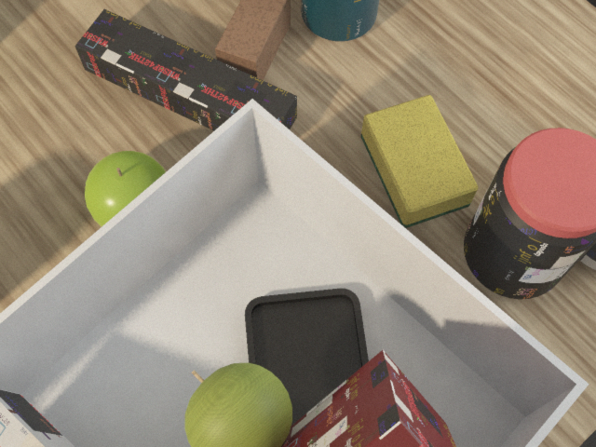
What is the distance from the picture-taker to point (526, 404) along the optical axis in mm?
573

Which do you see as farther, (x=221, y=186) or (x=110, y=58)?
(x=110, y=58)

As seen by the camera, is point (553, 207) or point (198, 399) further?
point (553, 207)

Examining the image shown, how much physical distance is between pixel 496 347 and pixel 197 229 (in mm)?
257

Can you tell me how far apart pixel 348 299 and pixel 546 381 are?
170mm

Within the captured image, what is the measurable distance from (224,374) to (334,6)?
0.359 meters

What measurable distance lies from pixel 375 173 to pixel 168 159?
18.3cm

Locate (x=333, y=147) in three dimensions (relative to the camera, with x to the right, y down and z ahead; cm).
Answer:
(3.2, -6.7, 68.9)

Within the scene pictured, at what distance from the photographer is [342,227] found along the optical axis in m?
0.601

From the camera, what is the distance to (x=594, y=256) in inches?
24.47

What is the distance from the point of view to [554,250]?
20.94 inches

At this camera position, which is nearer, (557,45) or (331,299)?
(331,299)

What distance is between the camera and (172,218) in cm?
59.0

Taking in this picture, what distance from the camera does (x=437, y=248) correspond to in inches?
25.63

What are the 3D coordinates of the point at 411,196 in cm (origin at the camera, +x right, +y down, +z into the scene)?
(9.2, -2.2, 63.1)

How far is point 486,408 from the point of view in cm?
59.5

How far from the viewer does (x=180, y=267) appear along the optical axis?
0.640m
